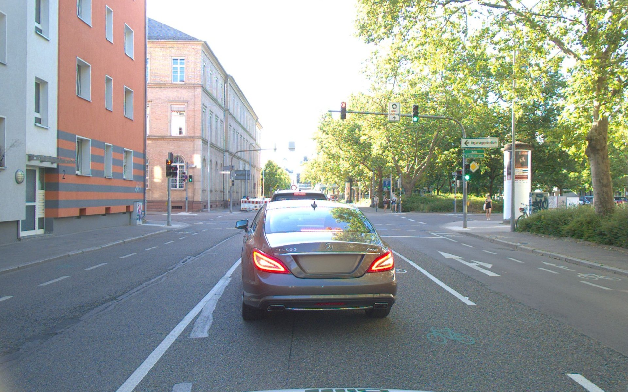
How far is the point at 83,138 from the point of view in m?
19.7

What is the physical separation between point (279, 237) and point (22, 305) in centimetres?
438

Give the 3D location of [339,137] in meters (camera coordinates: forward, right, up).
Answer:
(76.68, 2.87, 7.68)

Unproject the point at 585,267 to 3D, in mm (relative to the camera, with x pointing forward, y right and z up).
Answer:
(12365, 6240, -1674)

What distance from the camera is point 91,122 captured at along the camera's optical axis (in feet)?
67.2

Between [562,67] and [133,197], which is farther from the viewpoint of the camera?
[133,197]

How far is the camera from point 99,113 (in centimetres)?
2125

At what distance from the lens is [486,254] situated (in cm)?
1504

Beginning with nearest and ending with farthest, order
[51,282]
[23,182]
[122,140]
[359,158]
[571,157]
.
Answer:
1. [51,282]
2. [23,182]
3. [571,157]
4. [122,140]
5. [359,158]

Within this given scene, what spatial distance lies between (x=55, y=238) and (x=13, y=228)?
1.91m

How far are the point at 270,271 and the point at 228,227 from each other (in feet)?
65.4

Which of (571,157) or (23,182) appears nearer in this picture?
(23,182)

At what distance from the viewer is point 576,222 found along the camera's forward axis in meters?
17.7

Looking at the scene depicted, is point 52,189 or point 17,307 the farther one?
point 52,189

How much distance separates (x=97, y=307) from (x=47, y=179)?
477 inches

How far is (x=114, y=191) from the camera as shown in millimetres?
22954

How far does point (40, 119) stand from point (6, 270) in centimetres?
806

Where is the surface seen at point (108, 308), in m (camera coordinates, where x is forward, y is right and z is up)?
(7.40, -2.95, -1.55)

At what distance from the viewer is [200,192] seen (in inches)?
1736

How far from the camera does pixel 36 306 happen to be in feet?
24.7

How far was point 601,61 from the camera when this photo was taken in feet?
51.2

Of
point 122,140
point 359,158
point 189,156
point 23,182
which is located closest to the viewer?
point 23,182

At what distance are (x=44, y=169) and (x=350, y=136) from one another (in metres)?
50.2
